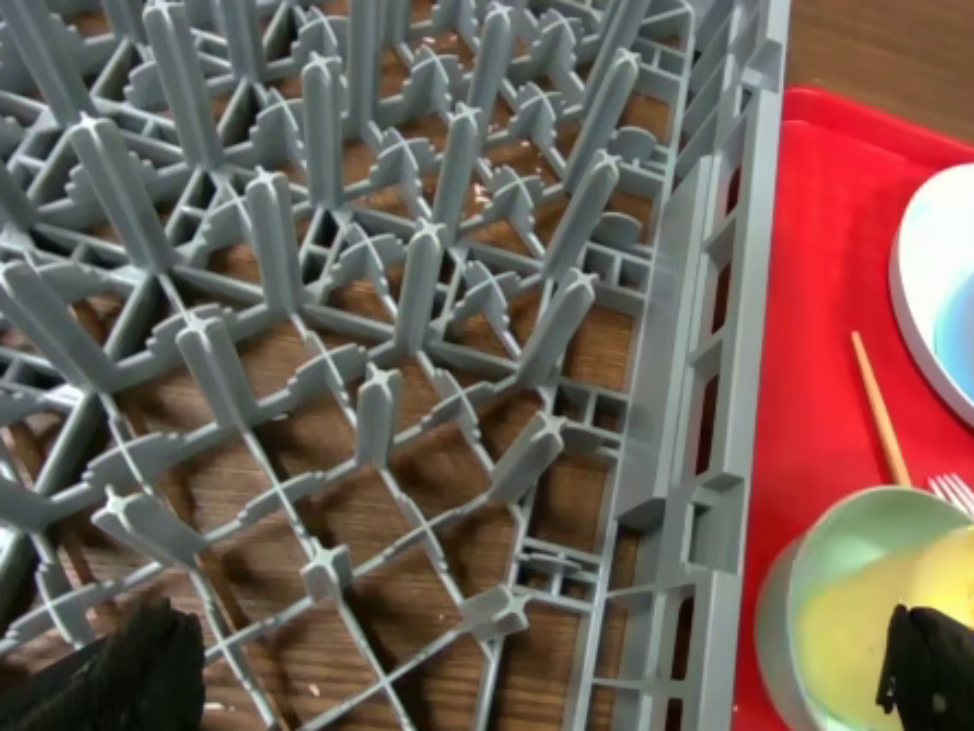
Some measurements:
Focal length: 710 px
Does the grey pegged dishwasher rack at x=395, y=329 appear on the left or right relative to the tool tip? left
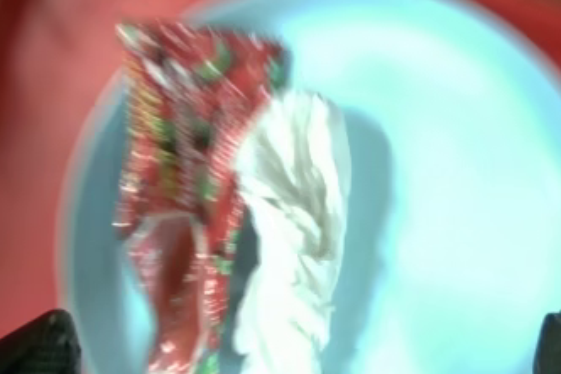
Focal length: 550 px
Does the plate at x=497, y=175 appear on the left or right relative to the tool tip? right
